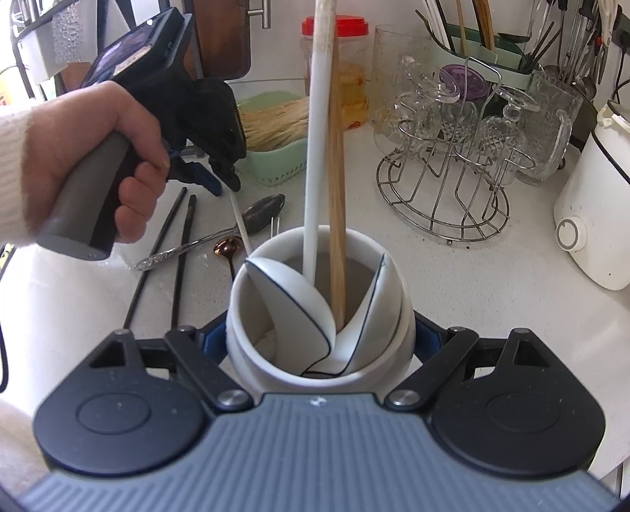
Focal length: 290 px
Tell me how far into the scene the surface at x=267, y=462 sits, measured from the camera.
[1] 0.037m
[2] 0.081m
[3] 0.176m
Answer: 1
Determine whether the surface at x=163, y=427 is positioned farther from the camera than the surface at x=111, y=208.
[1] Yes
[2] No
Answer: 2
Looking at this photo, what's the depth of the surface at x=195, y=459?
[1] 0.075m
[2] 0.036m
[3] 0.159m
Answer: 2
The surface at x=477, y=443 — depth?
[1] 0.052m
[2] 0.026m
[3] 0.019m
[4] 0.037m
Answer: 4
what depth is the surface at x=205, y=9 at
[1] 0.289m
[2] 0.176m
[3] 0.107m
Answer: 1
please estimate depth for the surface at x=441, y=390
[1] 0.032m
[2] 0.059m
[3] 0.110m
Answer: 2
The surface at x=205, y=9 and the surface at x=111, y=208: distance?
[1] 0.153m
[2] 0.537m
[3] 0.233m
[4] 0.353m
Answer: 4
